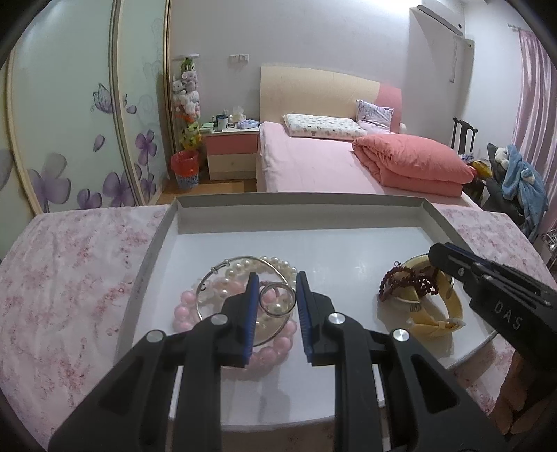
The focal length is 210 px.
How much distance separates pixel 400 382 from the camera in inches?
1.71

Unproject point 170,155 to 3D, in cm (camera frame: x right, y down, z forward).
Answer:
(-105.7, -70.0, 182.2)

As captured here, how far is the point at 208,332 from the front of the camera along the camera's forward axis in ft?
0.218

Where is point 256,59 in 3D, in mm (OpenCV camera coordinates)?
(-196, -1511, 1496)

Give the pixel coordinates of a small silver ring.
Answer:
[277, 303]

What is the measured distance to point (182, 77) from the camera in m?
1.339

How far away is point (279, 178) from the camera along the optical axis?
100.2 centimetres

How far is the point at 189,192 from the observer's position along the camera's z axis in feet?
5.581

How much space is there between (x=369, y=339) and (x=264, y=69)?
2.057 meters

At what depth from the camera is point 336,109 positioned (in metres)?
1.773

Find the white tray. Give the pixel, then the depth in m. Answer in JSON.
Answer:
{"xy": [299, 217], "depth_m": 0.238}

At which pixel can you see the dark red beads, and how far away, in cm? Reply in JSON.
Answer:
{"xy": [406, 282], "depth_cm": 14.7}

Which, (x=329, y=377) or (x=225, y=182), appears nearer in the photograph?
(x=329, y=377)

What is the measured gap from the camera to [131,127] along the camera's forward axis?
108.4 cm

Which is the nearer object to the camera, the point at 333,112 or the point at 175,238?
the point at 175,238

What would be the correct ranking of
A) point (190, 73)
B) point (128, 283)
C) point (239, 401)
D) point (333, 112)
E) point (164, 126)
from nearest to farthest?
point (239, 401)
point (128, 283)
point (190, 73)
point (164, 126)
point (333, 112)

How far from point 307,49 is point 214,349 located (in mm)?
2203

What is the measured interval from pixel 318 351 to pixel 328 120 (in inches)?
76.49

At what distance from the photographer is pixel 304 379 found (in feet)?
0.375

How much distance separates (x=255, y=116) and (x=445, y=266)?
2.061 metres
